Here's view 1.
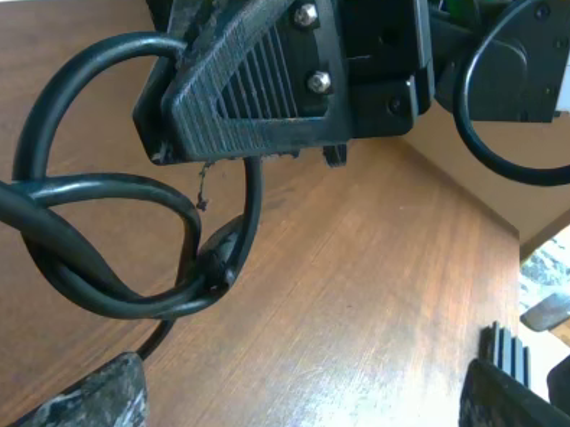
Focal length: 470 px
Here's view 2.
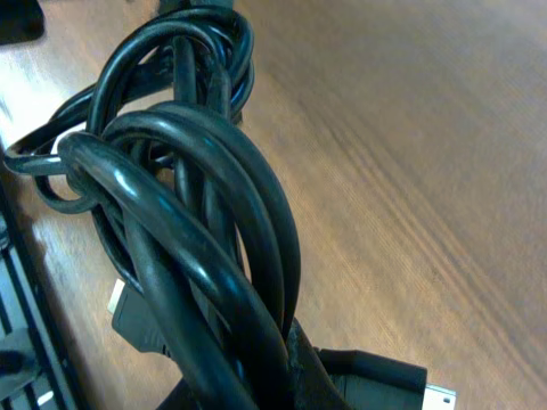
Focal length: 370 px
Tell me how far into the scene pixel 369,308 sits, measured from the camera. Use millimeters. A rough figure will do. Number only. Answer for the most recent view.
334

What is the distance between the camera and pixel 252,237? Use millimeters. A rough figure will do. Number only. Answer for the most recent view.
81

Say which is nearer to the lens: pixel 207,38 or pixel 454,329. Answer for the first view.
pixel 207,38

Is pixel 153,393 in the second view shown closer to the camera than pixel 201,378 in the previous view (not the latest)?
Yes.

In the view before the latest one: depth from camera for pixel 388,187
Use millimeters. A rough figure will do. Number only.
758

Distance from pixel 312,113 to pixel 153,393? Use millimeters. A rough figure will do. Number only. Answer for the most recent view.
319

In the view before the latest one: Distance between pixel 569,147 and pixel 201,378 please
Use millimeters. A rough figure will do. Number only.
756

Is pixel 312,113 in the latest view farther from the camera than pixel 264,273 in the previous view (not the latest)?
No.

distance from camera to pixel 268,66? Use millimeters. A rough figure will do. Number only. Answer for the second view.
439

